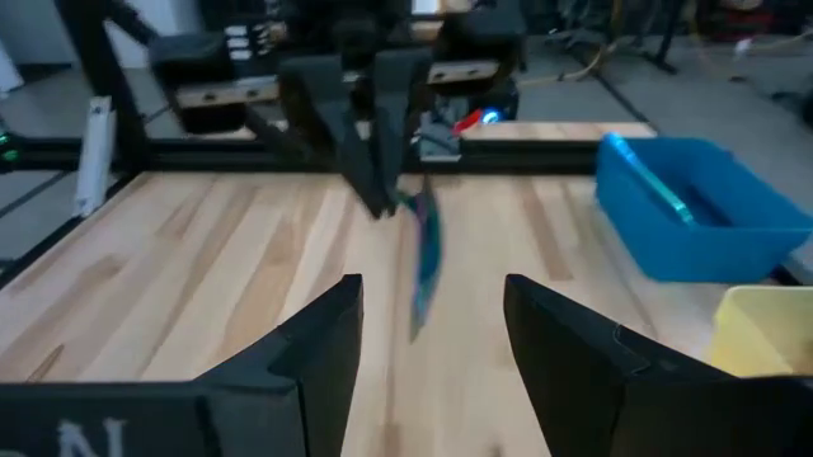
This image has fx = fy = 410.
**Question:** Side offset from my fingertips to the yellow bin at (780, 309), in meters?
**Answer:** Right 0.252 meters

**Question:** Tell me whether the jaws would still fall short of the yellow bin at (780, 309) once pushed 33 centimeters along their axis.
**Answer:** No

